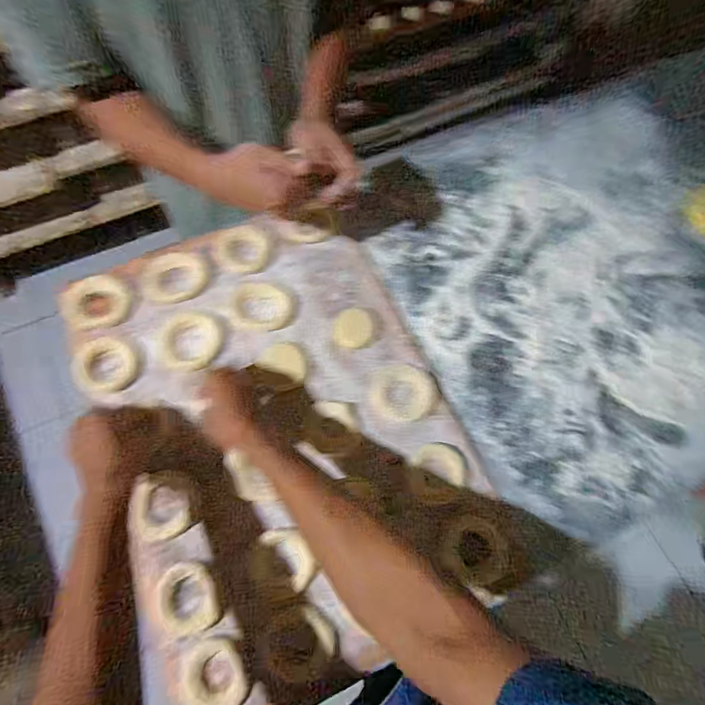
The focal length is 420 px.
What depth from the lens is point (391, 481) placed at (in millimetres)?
516

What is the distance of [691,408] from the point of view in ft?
1.816

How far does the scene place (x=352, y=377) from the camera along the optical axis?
56.1 centimetres

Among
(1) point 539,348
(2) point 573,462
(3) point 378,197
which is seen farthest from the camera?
(3) point 378,197

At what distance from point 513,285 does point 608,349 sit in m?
0.158

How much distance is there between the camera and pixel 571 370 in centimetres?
57.4

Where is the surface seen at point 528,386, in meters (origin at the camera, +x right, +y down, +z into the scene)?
(0.239, 0.047, 0.569)

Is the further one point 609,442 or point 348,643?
point 609,442

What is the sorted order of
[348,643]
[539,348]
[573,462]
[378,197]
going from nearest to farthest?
[348,643] → [573,462] → [539,348] → [378,197]

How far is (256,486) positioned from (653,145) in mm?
806

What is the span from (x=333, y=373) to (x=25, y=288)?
1.373m

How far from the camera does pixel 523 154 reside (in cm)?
71.8

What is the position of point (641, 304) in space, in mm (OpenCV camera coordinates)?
(419, -69, 609)

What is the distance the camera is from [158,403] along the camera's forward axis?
52.2cm

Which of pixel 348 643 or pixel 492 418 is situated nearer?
pixel 348 643

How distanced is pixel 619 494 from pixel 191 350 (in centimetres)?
57.2

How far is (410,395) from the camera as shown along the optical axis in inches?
21.55

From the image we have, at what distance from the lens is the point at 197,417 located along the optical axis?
20.63 inches

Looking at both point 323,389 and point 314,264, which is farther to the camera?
point 314,264

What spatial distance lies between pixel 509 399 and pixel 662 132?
1.726 feet

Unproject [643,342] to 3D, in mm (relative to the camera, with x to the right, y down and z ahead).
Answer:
(409, -13, 588)

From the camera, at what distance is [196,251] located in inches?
24.36

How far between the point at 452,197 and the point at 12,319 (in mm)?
1551
